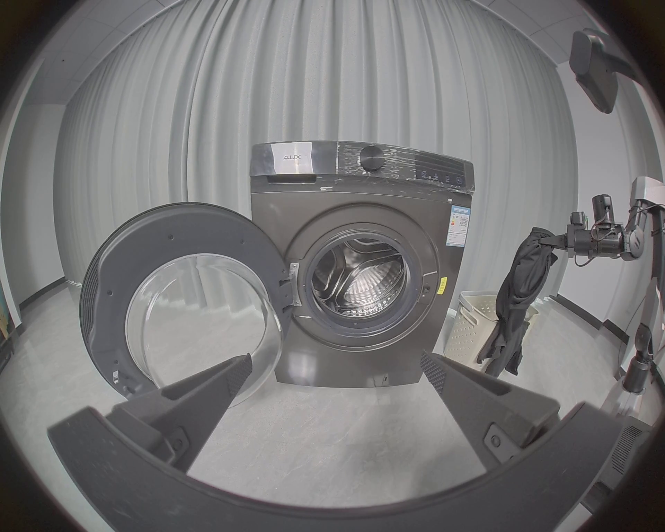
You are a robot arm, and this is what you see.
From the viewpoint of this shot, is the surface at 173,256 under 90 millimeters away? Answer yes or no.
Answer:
no
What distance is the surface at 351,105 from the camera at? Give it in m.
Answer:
0.764 meters
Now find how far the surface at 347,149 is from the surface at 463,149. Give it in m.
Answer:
0.968 meters
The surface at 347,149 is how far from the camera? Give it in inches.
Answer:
15.0 inches
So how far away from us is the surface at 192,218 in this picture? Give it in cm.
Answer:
24.4 centimeters
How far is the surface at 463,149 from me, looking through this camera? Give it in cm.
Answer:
81.5 centimeters
